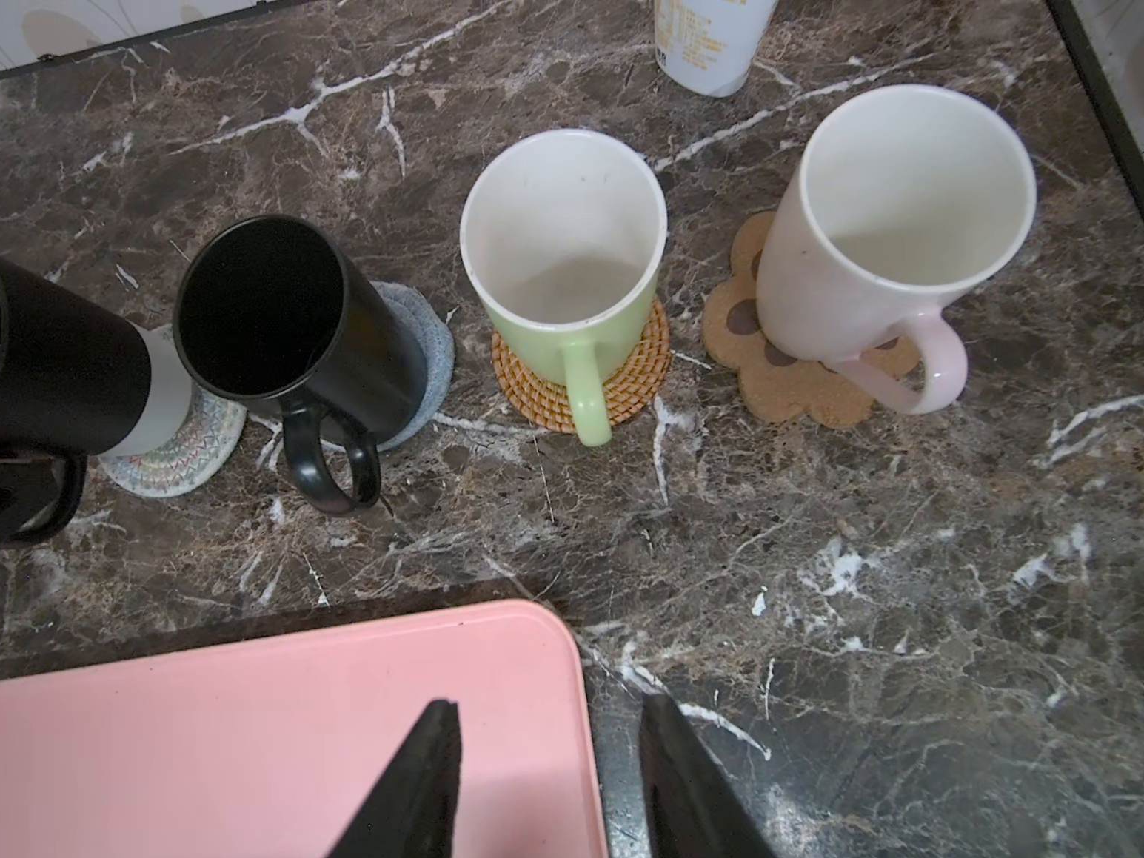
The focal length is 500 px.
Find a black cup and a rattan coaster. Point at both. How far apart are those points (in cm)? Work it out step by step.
Black cup: at (292, 340), depth ≈ 28.5 cm
Rattan coaster: at (633, 386), depth ≈ 29.0 cm
Gap in the image plane ≈ 19.7 cm
Depth gap = 29.0 - 28.5 = 0.5 cm
Total distance = sqrt(gap in the image plane^2 + depth gap^2) = sqrt(19.7^2 + 0.5^2) = 19.7 cm
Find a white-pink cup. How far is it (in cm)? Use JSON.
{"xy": [904, 217], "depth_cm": 23.1}
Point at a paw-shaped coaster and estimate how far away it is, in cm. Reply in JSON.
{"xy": [785, 386], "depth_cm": 27.8}
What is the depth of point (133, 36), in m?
0.419
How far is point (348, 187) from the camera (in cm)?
34.4
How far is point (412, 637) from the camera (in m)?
0.277
